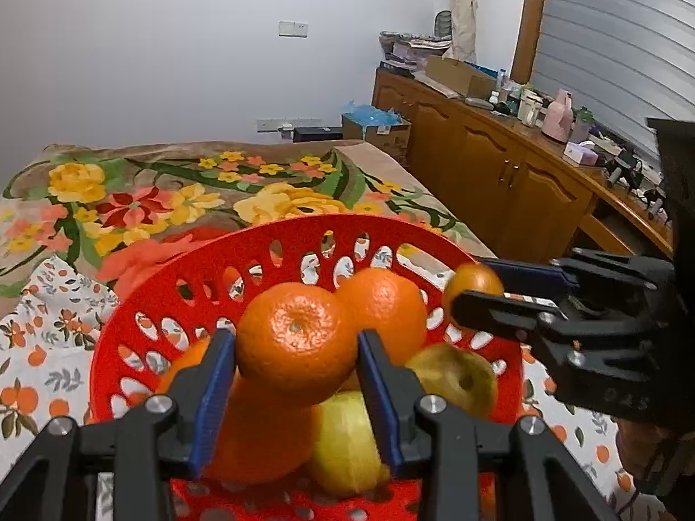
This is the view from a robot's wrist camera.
Tell me how wide the mandarin located at <295, 346> is. In m, please. Round it.
0.04

Along the viewing direction, how far away is the mandarin located at <295, 346>, in m? Round it.
0.11

Compute the norm of the vector from the mandarin located at <295, 346> to the fruit-print cloth located at <24, 373>. In m, please. Round it.
0.27

Along the viewing direction, how far away is the fruit-print cloth located at <24, 373>, in m? Round it.
0.22

